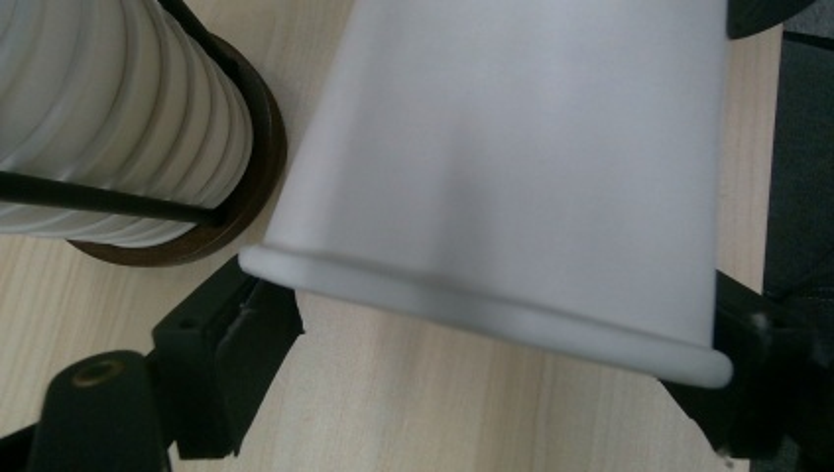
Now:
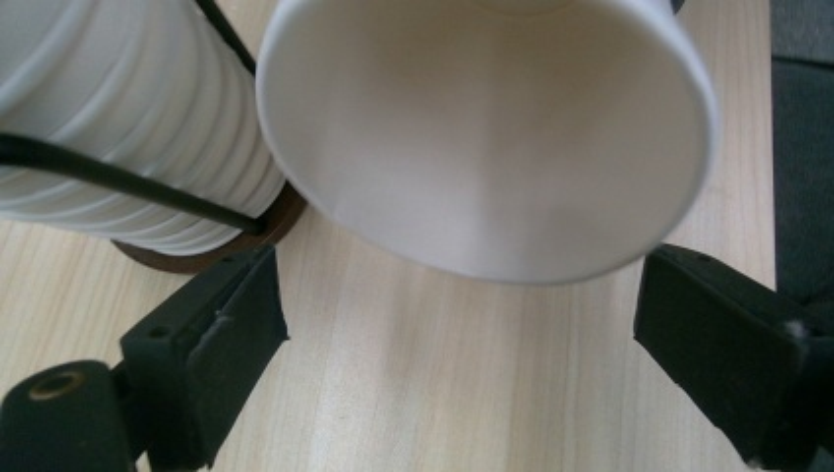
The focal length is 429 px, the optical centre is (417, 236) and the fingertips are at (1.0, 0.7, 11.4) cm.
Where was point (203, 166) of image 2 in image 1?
[170, 169]
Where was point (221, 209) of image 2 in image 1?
[181, 208]
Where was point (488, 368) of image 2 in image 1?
[462, 372]
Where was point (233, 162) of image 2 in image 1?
[199, 159]
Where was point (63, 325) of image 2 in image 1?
[7, 317]
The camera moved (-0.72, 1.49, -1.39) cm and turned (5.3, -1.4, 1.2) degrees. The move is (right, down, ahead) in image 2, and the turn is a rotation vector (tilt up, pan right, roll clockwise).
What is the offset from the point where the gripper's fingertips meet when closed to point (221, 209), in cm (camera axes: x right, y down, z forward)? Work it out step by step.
Same point in image 1: (181, 208)
Lens distortion: small
With the camera's turn undone = (181, 208) rotated by (-5.3, 1.4, -1.2) degrees = (195, 253)
Shift in y = 253 - 209 = 44 px
Pixels from centre = 253 - 236 = 17 px
Depth = (focal length * move down - pixels from centre * move ahead) / shift = (429 * 1.49 - 17 * (-1.39)) / 44 = (639.21 - (-23.63)) / 44 = 662.84 / 44 = 15.1 cm
Right of the camera = (x - centre x) * depth / focal length = (221 - 417) * 15.1 / 429 = -6.9 cm
Down from the camera = (y - centre y) * depth / focal length = (209 - 236) * 15.1 / 429 = -1.0 cm
From the fingertips = (right, down, depth) - fingertips = (-6.9, -1.0, 15.1) - (1.0, 0.7, 11.4) = (-7.9, -1.7, 3.7) cm
Between the fingers? no
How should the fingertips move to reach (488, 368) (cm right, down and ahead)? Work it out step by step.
Same point in image 1: (462, 372)
Lens distortion: small
With the camera's turn undone = (462, 372) rotated by (-5.3, 1.4, -1.2) degrees = (478, 416)
Shift in y = 416 - 368 = 48 px
Pixels from centre = 416 - 236 = 180 px
Depth = (focal length * move down - pixels from centre * move ahead) / shift = (429 * 1.49 - 180 * (-1.39)) / 48 = (639.21 - (-250.2)) / 48 = 889.41 / 48 = 18.5 cm
Right of the camera = (x - centre x) * depth / focal length = (488 - 417) * 18.5 / 429 = 3.1 cm
Down from the camera = (y - centre y) * depth / focal length = (368 - 236) * 18.5 / 429 = 5.7 cm
From the fingertips = (right, down, depth) - fingertips = (3.1, 5.7, 18.5) - (1.0, 0.7, 11.4) = (2.1, 5.0, 7.1) cm
Between the fingers? no
